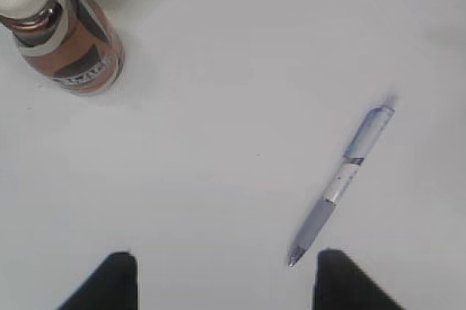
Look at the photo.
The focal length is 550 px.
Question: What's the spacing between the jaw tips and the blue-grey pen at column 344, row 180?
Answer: approximately 30.1 centimeters

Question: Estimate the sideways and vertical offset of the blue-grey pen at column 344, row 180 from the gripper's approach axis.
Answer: right by 9.0 centimeters, down by 9.8 centimeters

